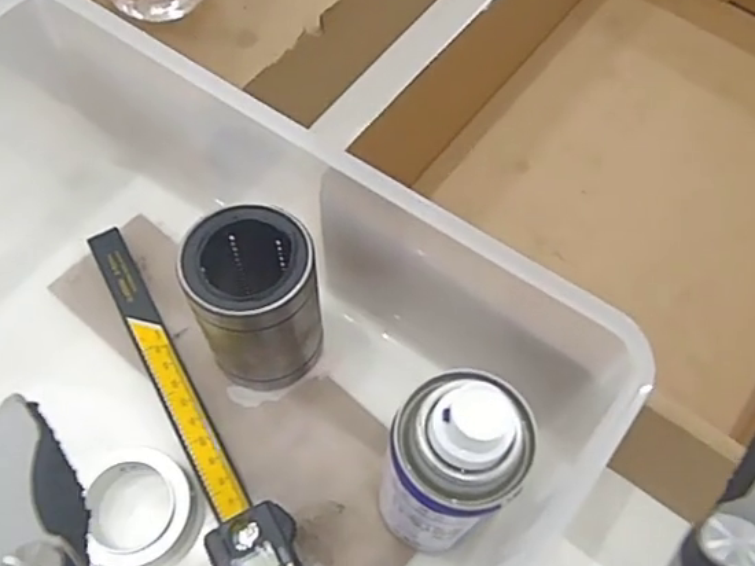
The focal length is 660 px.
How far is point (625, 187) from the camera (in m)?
0.350
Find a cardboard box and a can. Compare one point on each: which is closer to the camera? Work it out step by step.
Cardboard box: at (729, 114), depth ≈ 37.3 cm
Can: at (467, 432), depth ≈ 17.7 cm
Comparison: 17.7 < 37.3
Closer to the camera: can
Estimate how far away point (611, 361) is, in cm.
21.8
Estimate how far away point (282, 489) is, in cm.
28.0
